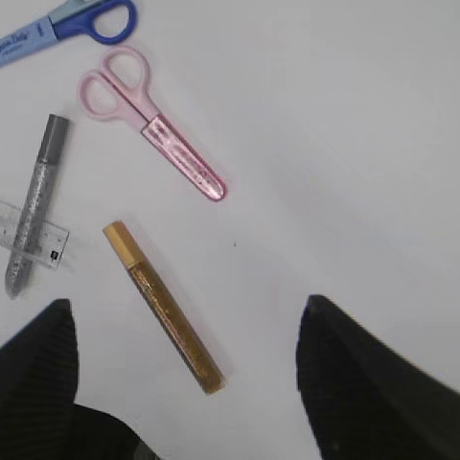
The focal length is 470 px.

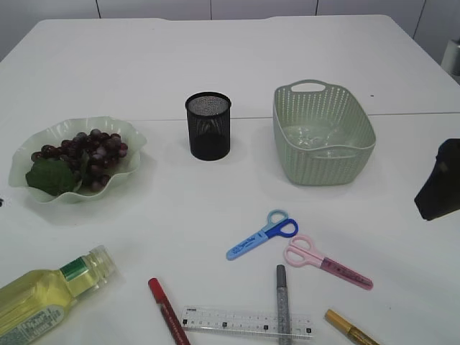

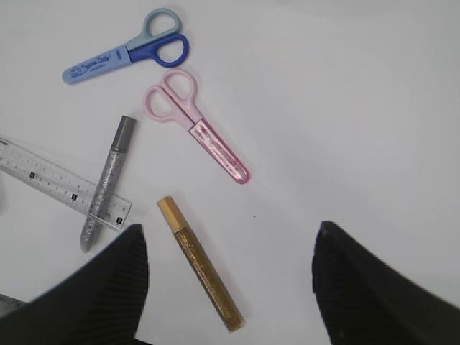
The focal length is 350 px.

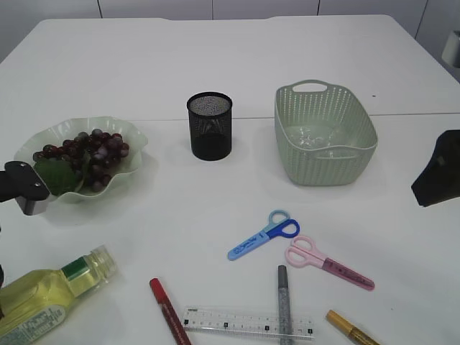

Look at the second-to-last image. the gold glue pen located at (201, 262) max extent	13 centimeters
